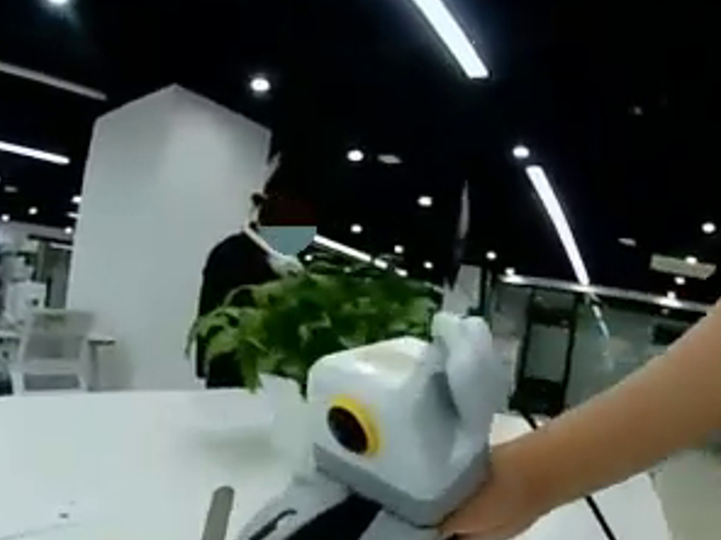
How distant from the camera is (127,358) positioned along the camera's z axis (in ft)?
10.05

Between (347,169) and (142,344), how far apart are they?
2.82 m

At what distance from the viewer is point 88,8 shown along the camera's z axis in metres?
2.78

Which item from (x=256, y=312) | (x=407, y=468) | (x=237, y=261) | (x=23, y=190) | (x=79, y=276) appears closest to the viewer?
(x=407, y=468)

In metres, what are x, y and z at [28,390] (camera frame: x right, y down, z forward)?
(-1.802, 0.593, 2.324)

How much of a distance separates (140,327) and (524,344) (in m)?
4.24

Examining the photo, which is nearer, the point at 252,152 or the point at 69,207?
the point at 252,152

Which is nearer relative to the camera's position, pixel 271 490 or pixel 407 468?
pixel 407 468

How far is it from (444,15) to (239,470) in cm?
239.4

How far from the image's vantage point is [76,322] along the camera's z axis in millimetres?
2682

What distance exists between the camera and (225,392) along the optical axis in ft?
4.37

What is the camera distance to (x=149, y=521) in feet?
1.40

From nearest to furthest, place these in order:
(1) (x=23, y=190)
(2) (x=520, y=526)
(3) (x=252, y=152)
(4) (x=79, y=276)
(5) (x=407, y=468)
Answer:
1. (5) (x=407, y=468)
2. (2) (x=520, y=526)
3. (4) (x=79, y=276)
4. (3) (x=252, y=152)
5. (1) (x=23, y=190)

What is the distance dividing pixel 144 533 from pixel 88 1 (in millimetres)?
3437

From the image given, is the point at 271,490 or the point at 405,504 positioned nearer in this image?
the point at 405,504

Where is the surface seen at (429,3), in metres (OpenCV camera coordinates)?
(0.395, -1.315, 2.272)

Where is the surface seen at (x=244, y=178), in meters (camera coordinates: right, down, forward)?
(-0.874, -0.738, 3.952)

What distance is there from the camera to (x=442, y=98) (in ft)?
12.73

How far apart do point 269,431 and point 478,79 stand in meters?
2.70

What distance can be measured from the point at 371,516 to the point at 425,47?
3516 millimetres

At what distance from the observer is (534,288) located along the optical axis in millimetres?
5929

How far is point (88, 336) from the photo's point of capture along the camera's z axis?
2746 millimetres

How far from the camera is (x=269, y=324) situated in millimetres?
782
